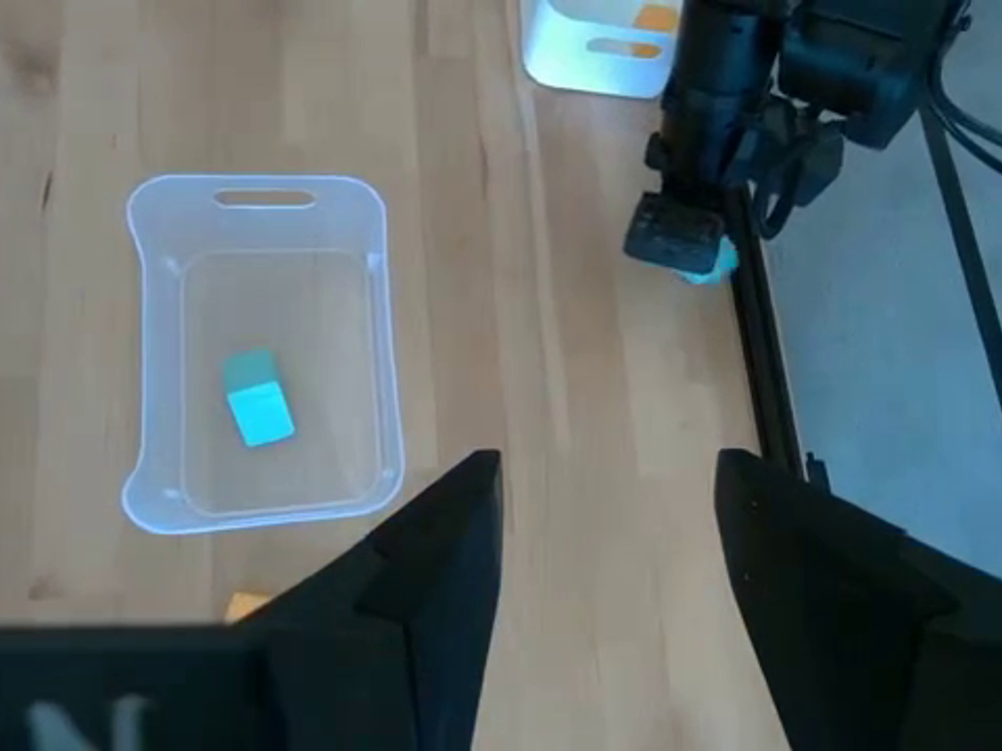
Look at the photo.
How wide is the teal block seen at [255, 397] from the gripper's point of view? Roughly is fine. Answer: 3 centimeters
